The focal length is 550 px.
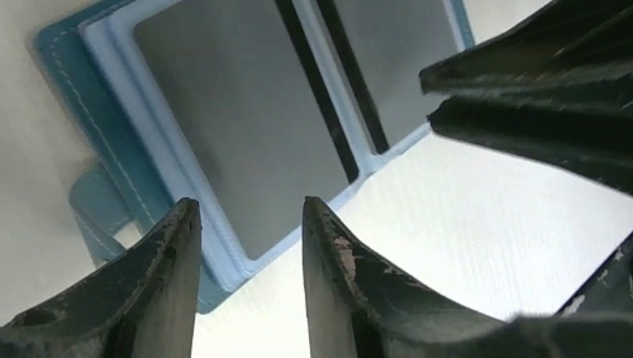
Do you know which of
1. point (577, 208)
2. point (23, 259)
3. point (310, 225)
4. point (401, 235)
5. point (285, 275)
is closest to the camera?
point (310, 225)

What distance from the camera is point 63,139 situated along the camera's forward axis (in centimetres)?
14.7

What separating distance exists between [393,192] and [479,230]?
0.209 ft

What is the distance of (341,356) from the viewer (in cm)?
8.2

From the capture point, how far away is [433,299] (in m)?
0.09

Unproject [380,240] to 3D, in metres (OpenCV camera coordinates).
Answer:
(0.025, 0.025, 0.232)

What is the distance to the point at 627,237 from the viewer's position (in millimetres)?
369

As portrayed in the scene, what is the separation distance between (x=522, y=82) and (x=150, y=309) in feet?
0.37

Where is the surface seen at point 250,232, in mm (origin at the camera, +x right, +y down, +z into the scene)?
(-22, 17, 180)

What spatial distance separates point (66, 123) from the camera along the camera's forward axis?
146 mm

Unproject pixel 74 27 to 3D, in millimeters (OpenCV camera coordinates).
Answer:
(-65, -41, 139)

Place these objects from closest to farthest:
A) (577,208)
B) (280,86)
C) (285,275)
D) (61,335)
(61,335) < (280,86) < (285,275) < (577,208)

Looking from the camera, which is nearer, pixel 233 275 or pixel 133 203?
pixel 133 203

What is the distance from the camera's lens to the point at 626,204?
35.8cm

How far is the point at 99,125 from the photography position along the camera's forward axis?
0.484ft

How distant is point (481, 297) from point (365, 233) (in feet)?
0.30

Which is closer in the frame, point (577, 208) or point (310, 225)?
point (310, 225)

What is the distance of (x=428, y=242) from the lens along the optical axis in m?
0.25

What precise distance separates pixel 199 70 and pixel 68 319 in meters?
0.10

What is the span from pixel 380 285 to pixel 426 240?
16.4 cm

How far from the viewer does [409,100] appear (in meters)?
0.21

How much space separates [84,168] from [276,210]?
6.4 centimetres

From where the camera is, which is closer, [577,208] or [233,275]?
[233,275]
